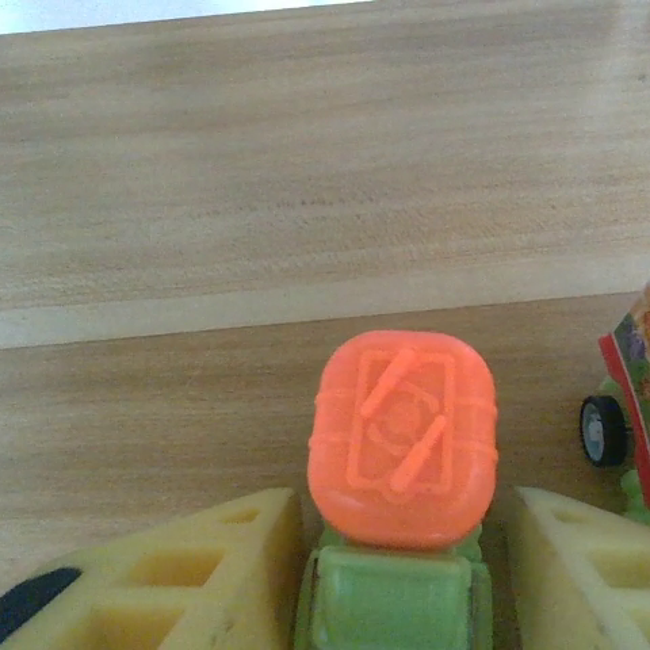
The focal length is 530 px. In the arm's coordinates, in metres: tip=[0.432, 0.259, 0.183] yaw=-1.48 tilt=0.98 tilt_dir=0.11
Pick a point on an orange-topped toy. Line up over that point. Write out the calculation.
Orange-topped toy: pixel (402, 463)
Where the gripper would land: (405, 515)
Gap right in the picture ≈ 0.000 m
Gap up in the picture ≈ 0.001 m
Picture right, in the arm's axes = (cos(yaw), sin(yaw)) = (cos(-1.48), sin(-1.48)) = (0.091, -0.996)
Picture up, in the arm's axes = (-sin(yaw), cos(yaw)) = (0.996, 0.091)
Move = gap right × picture right + gap up × picture up = 0.000 × (0.091, -0.996) + 0.001 × (0.996, 0.091) = (0.001, 0.000) m
New position = tip + move = (0.432, 0.259) + (0.001, 0.000) = (0.433, 0.259) m
Length of the move = √(0.001² + 0.000²) = 0.001 m
Lined up to begin with (within 0.02 m)? 0.001 < 0.02, so yes
